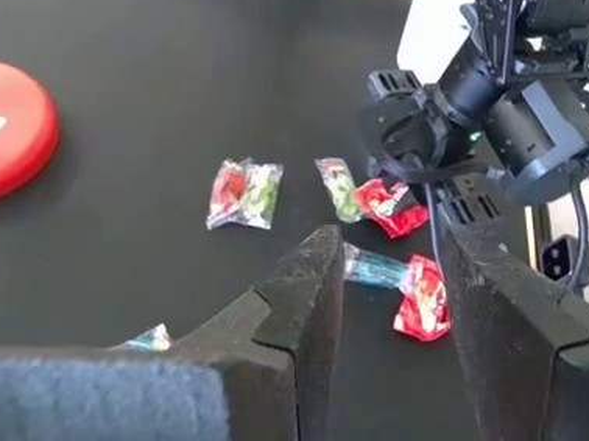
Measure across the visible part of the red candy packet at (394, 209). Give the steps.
Real size ≈ 6.3 cm
Edge pixels: (371, 180), (411, 230)
Size in the image = sqrt((411 - 371)^2 + (230 - 180)^2) = 64 px
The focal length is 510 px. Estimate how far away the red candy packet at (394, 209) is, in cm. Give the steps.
Distance = focal length * real size / size in the image = 510 * 6.3 / 64 = 50.2 cm
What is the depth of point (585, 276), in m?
0.481
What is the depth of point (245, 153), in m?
0.515
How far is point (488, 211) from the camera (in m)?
0.417
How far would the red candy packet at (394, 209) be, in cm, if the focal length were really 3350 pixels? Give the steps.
Distance = focal length * real size / size in the image = 3350 * 6.3 / 64 = 329.8 cm
